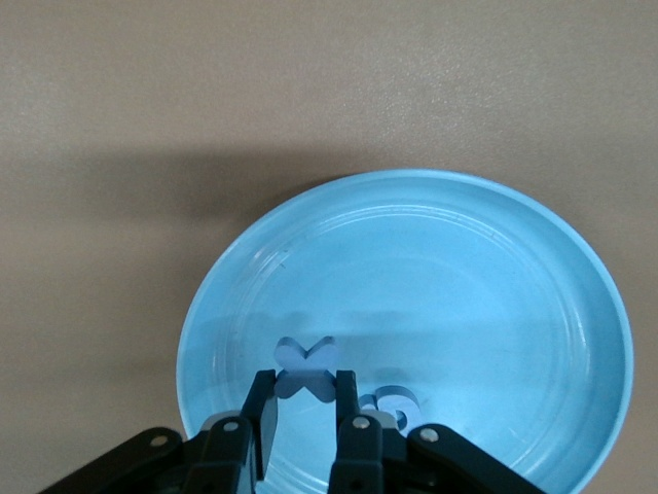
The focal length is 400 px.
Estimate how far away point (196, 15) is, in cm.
15.9
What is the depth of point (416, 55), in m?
0.161
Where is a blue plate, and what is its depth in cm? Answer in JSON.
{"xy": [455, 292], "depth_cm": 18.2}
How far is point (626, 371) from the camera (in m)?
0.164
